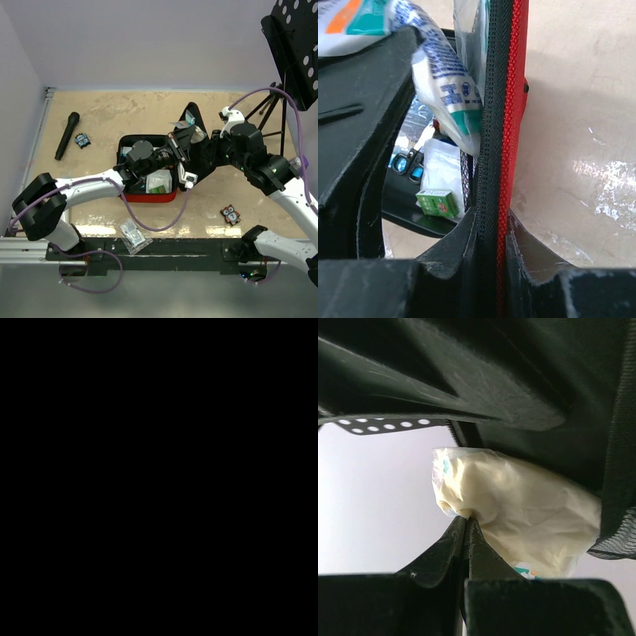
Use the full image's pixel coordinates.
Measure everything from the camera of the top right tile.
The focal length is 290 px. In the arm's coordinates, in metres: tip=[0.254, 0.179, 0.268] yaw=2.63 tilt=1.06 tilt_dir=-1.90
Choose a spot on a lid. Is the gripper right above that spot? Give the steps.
Lid: pixel (513, 101)
Spot straight below the gripper: (550, 219)
Gap right in the picture ≈ 0.025 m, after correcting for the viewing angle (in raw pixels, the point is left of the landing spot)
Gap up in the picture ≈ 0.038 m
Picture right, in the arm's axes = (cos(yaw), sin(yaw)) = (cos(2.63), sin(2.63)) = (-0.872, 0.490)
Picture up, in the arm's axes = (-sin(yaw), cos(yaw)) = (-0.490, -0.872)
Move = gap right × picture right + gap up × picture up = 0.025 × (-0.872, 0.490) + 0.038 × (-0.490, -0.872) = (-0.040, -0.021) m
New position = tip + move = (0.254, 0.179) + (-0.040, -0.021) = (0.214, 0.158) m
Length of the move = √((-0.040)² + (-0.021)²) = 0.045 m
Lined up (within 0.02 m)? 0.045 ≥ 0.02, so no
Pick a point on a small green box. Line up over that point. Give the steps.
Small green box: pixel (437, 203)
Spot straight below the gripper: (550, 219)
Gap right in the picture ≈ -0.143 m
Gap up in the picture ≈ 0.020 m
Picture right, in the arm's axes = (cos(yaw), sin(yaw)) = (cos(2.63), sin(2.63)) = (-0.872, 0.490)
Picture up, in the arm's axes = (-sin(yaw), cos(yaw)) = (-0.490, -0.872)
Move = gap right × picture right + gap up × picture up = -0.143 × (-0.872, 0.490) + 0.020 × (-0.490, -0.872) = (0.115, -0.088) m
New position = tip + move = (0.254, 0.179) + (0.115, -0.088) = (0.369, 0.091) m
Length of the move = √(0.115² + (-0.088)²) = 0.145 m
Lined up before the move (within 0.02 m)? 0.145 ≥ 0.02, so no
